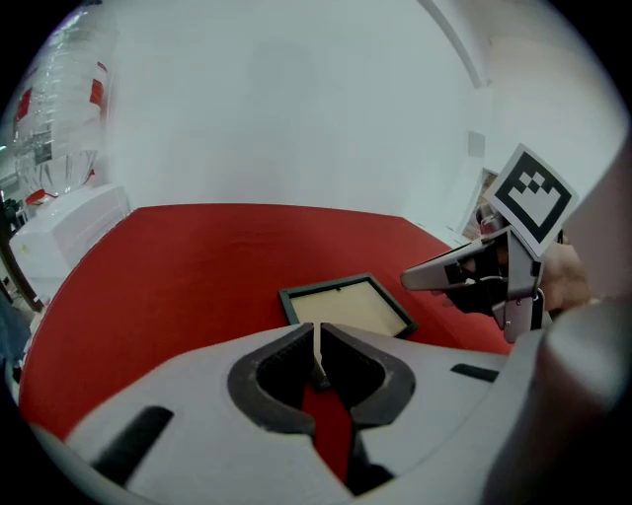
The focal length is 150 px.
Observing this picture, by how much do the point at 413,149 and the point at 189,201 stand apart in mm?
958

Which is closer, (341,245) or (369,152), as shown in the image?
(341,245)

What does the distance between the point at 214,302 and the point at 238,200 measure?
37.5cm

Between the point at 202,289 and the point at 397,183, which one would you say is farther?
the point at 397,183

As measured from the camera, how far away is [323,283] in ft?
0.655

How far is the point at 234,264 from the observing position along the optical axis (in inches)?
8.07

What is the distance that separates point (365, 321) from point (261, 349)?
0.430 ft

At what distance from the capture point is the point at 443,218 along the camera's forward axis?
1.100 m

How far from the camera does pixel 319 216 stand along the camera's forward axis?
466mm

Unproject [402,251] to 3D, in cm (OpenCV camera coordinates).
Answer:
(24.1, -0.4, 38.4)

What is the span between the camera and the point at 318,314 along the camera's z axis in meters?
0.158

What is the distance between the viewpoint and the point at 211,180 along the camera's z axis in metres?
0.354

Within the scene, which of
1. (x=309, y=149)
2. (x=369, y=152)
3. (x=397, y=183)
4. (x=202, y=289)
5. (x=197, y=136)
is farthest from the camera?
(x=397, y=183)

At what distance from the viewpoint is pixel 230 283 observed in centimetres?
17.5

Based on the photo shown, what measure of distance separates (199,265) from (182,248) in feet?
0.219

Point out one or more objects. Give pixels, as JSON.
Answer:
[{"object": "thin slit", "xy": [316, 341]}]

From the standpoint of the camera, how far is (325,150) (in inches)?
17.47

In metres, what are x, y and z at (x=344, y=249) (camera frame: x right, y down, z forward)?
(0.060, -0.008, 0.317)
